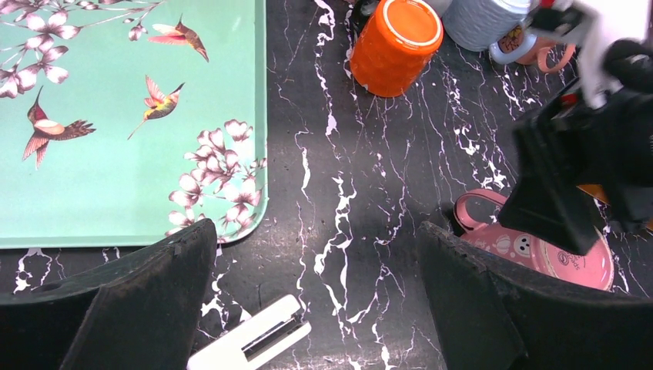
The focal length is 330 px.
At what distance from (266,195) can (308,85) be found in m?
0.154

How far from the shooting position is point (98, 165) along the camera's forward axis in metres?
0.314

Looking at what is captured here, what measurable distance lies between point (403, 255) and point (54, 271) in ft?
1.091

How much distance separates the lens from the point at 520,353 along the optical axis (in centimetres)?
7.2

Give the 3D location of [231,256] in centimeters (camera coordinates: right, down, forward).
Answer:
(-8.7, 6.6, 32.4)

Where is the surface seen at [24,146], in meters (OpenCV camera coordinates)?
(-0.273, -0.038, 0.302)

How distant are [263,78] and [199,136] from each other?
101 mm

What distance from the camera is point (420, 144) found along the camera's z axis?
0.419m

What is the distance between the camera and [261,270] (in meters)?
0.327

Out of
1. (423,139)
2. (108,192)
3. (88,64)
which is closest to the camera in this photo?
(108,192)

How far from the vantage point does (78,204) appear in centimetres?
30.0

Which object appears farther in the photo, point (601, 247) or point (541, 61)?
point (541, 61)

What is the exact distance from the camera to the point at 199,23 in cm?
38.8

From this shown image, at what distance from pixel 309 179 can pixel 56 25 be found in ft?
1.016

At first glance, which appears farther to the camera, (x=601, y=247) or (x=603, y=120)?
(x=601, y=247)

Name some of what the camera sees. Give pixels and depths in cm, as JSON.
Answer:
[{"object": "mug", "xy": [530, 247], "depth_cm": 28.6}]

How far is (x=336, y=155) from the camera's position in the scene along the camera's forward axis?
0.385 m

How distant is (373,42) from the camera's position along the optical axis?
369 millimetres
